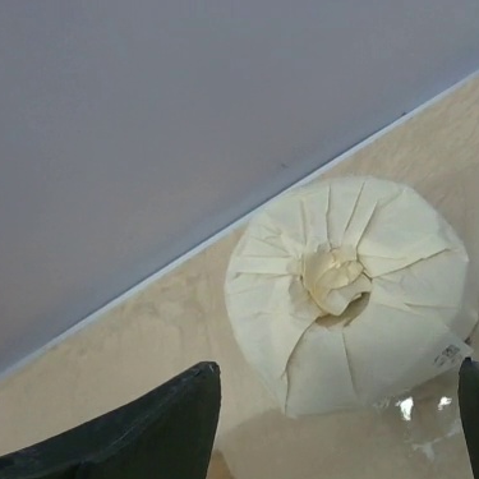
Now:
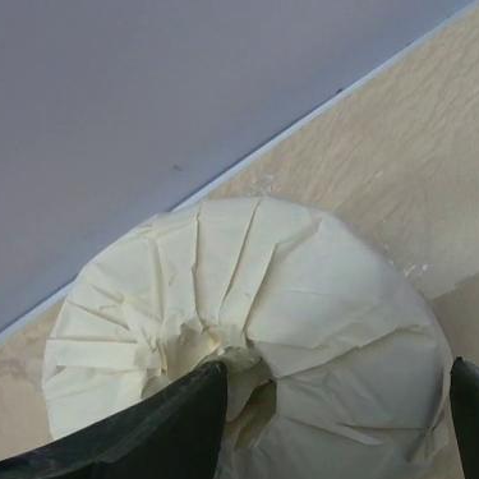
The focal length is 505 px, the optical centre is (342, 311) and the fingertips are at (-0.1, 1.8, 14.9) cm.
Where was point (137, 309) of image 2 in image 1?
[291, 237]
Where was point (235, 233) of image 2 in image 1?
[352, 195]
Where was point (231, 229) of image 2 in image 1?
[349, 193]
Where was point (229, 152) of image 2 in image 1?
[322, 155]
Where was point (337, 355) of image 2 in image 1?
[410, 263]
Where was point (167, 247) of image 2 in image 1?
[309, 202]
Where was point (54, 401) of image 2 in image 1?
[233, 295]
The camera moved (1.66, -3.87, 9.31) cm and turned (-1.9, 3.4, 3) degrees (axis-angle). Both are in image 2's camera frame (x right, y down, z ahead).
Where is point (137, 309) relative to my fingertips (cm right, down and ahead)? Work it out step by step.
Match in image 1: (291, 237)
Lens distortion: small
Without the rotation = (291, 237) rotated by (1.9, -3.4, -3) degrees = (256, 223)
Parallax in x = 256 - 137 = 119 px
Pixels from centre = 256 - 342 = -86 px
Depth = (focal length · move right - pixels from centre · move ahead) / parallax = (505 · 1.66 - (-86) · 9.31) / 119 = (838.3 - (-800.66)) / 119 = 1638.96 / 119 = 13.8 cm
Right of the camera = (x - centre x) · depth / focal length = (137 - 342) · 13.8 / 505 = -5.6 cm
Down from the camera = (y - centre y) · depth / focal length = (309 - 311) · 13.8 / 505 = -0.1 cm
Offset = (right, down, depth) - fingertips = (-5.6, -0.1, 13.8) - (-0.1, 1.8, 14.9) = (-5.5, -1.9, -1.1) cm
Between the fingers? no
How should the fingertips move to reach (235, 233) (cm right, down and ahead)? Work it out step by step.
Match in image 1: (352, 195)
Lens distortion: small
Without the rotation = (352, 195) rotated by (1.9, -3.4, -3) degrees = (315, 178)
Parallax in x = 315 - 235 = 80 px
Pixels from centre = 315 - 342 = -27 px
Depth = (focal length · move right - pixels from centre · move ahead) / parallax = (505 · 1.66 - (-27) · 9.31) / 80 = (838.3 - (-251.37)) / 80 = 1089.67 / 80 = 13.6 cm
Right of the camera = (x - centre x) · depth / focal length = (235 - 342) · 13.6 / 505 = -2.9 cm
Down from the camera = (y - centre y) · depth / focal length = (233 - 311) · 13.6 / 505 = -2.1 cm
Offset = (right, down, depth) - fingertips = (-2.9, -2.1, 13.6) - (-0.1, 1.8, 14.9) = (-2.8, -3.9, -1.3) cm
Between the fingers? no
